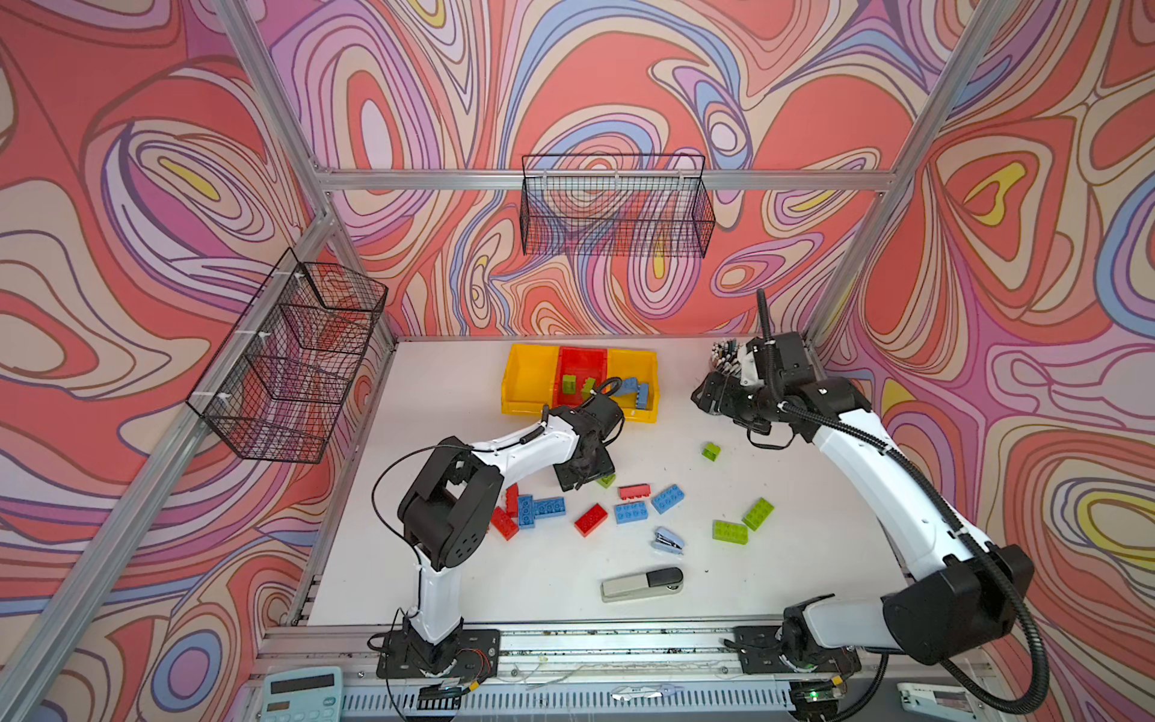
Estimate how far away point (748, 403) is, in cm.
67.7
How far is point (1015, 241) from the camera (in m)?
0.68
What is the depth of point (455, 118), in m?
0.87
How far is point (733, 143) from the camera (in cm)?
90.7
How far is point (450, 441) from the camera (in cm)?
53.3
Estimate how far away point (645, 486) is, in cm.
93.2
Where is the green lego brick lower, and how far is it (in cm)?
(734, 533), 86.8 cm
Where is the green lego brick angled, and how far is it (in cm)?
(761, 511), 89.6 cm
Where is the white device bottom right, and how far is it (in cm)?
(925, 700), 68.3 cm
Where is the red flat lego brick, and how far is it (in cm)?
(630, 491), 94.1 cm
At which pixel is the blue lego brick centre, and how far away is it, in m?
(631, 511), 0.899 m
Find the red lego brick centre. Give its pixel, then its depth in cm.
(594, 517), 89.4 cm
